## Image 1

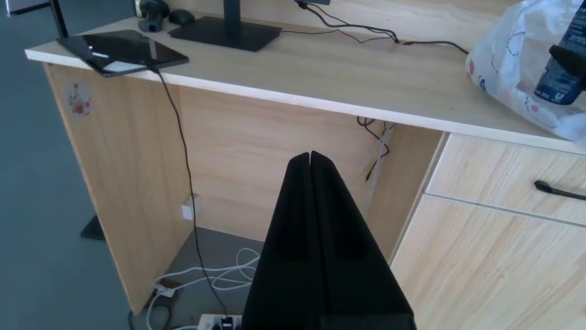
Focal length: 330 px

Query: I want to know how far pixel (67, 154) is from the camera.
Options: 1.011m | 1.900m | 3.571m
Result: 1.900m
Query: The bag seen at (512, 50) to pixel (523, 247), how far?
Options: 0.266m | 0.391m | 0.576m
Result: 0.391m
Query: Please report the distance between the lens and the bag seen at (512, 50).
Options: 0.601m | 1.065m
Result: 0.601m
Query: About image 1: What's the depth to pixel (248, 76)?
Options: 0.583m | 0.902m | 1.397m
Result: 0.583m
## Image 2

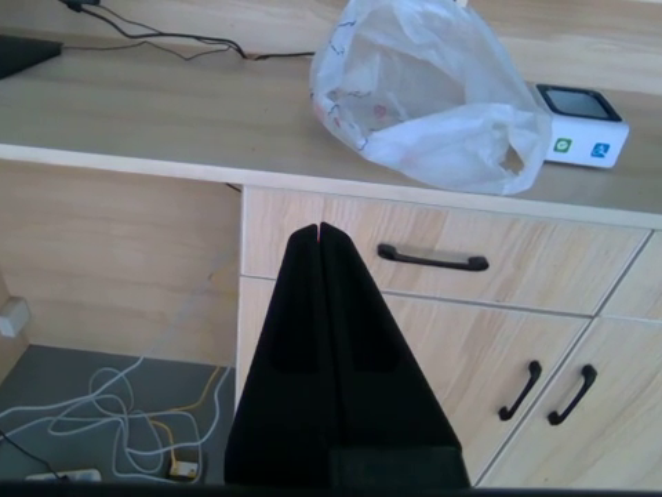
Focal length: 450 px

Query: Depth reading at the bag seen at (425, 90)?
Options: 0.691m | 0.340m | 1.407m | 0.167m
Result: 0.691m
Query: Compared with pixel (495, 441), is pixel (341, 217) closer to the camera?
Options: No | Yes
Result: Yes
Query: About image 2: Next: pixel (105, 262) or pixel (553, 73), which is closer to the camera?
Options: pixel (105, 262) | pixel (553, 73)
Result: pixel (553, 73)
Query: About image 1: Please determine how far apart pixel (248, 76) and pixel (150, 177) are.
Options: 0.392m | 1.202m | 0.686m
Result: 0.686m
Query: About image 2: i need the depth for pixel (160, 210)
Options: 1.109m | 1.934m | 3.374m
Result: 1.109m
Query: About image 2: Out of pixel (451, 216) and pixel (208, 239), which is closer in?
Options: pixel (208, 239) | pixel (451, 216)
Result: pixel (451, 216)
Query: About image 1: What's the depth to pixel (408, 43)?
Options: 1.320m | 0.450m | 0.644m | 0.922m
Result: 0.922m
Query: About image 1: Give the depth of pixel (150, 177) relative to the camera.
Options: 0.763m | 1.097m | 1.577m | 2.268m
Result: 1.097m
